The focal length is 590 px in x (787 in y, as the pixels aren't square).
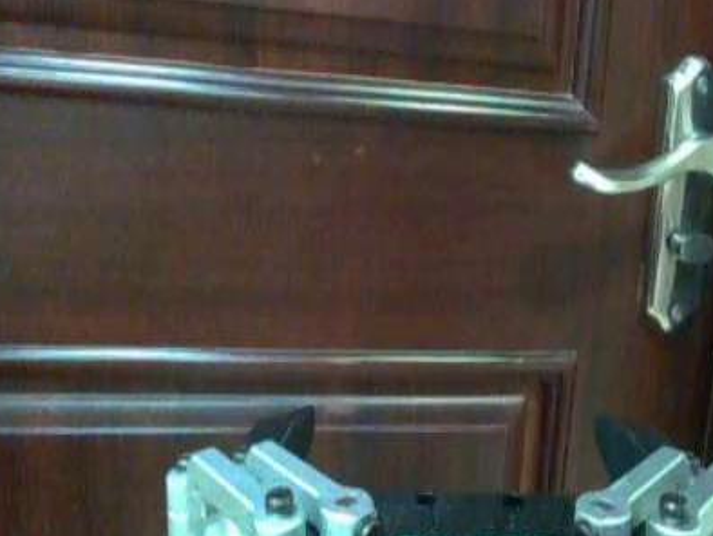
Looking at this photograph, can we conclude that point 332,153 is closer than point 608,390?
Yes

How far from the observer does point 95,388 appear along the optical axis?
43.2 cm

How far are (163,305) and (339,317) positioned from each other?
11.9 cm

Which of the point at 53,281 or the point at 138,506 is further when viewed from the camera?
the point at 138,506

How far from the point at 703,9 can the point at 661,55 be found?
3.8cm

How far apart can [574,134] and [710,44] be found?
0.360 ft

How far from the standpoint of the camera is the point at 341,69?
0.39 metres

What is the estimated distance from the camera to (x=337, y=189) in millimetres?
407

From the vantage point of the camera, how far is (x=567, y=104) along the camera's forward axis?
0.40 meters

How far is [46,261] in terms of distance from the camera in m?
0.41

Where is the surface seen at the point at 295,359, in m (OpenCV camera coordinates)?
(-0.042, 0.048, 0.433)

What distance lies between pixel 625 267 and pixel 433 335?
0.15 m

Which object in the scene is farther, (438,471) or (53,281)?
(438,471)

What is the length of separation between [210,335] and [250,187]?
0.08 meters

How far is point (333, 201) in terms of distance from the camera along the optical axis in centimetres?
40.9

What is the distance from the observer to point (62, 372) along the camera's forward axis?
1.408 ft

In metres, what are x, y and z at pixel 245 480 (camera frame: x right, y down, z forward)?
(-0.028, 0.042, 0.161)

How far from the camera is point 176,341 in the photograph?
16.83 inches

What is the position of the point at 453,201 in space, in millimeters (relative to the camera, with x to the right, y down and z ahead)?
(69, -35, 411)

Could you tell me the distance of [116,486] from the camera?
1.476 ft

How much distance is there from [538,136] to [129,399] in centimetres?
31.8
